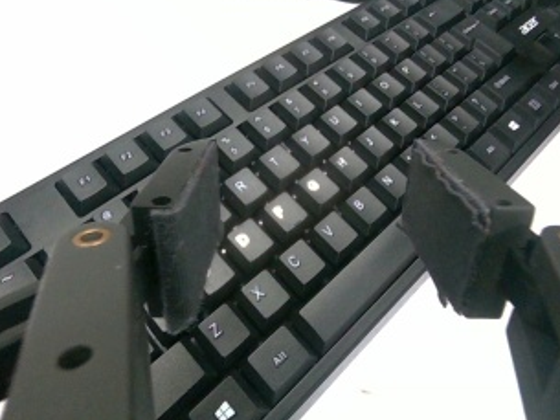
If you measured from the camera, would the surface at (x=182, y=22) or the surface at (x=369, y=351) be closer? The surface at (x=369, y=351).
Give the 3D distance separating the surface at (x=500, y=356) and the surface at (x=287, y=66). 16.0 centimeters.
Say the depth of the surface at (x=287, y=66). 19.5 centimeters.
Say the depth of the surface at (x=467, y=77). 20.9 centimeters.
How long would a straight line from the surface at (x=324, y=109) to the surface at (x=305, y=153) be? 3.0 centimeters.
As seen in the photo, which lies farther from the camera: the surface at (x=500, y=356) or the surface at (x=324, y=109)? The surface at (x=324, y=109).
Checking: how far is the surface at (x=305, y=153) from my camera right now? 17.3 centimeters.
Distance between the surface at (x=182, y=22) and the surface at (x=467, y=77) please 16.5 centimeters.
